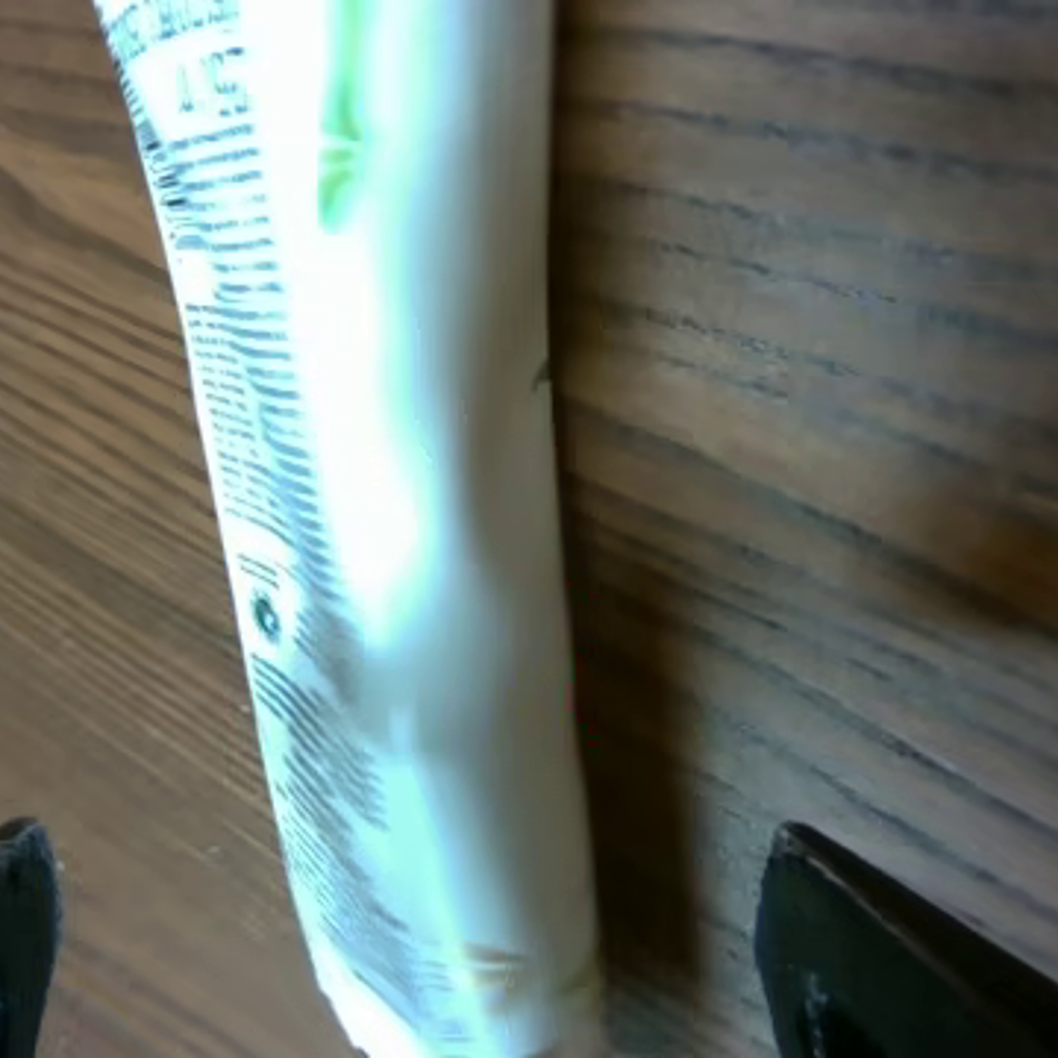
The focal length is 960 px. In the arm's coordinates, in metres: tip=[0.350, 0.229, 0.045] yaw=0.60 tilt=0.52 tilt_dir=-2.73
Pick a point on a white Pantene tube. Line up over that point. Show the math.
White Pantene tube: at (336, 116)
Where the gripper would land: (531, 723)
Gap right in the image ≈ -0.022 m
Gap up in the image ≈ 0.072 m
Image right, in the arm's axes = (cos(yaw), sin(yaw)) = (cos(0.60), sin(0.60)) = (0.825, 0.565)
Image up, in the arm's axes = (-sin(yaw), cos(yaw)) = (-0.565, 0.825)
Move = gap right × image right + gap up × image up = -0.022 × (0.825, 0.565) + 0.072 × (-0.565, 0.825) = (-0.059, 0.047) m
Target = tip + move = (0.350, 0.229) + (-0.059, 0.047) = (0.291, 0.276) m
Distance to move = √((-0.059)² + 0.047²) = 0.075 m
Already lined up (within 0.02 m)? 0.075 ≥ 0.02, so no
